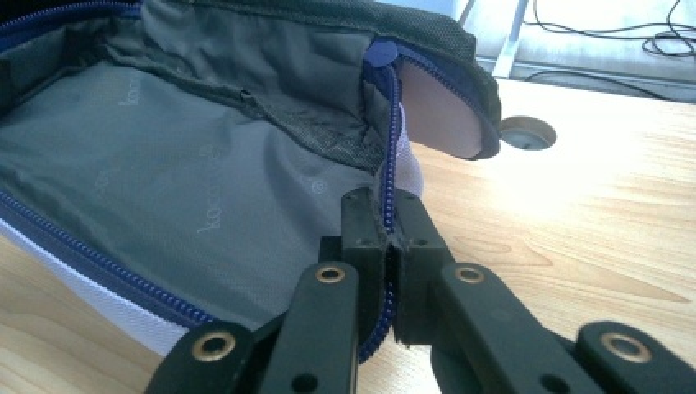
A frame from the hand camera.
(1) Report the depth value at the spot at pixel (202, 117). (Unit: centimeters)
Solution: 16.2 cm
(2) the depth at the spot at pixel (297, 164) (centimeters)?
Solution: 13.6 cm
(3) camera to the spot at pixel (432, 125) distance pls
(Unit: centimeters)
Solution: 16.4 cm
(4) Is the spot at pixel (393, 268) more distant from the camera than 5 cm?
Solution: yes
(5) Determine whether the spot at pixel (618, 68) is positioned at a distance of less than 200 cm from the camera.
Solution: yes
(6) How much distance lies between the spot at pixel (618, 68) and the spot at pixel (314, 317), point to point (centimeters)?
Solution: 184.0 cm
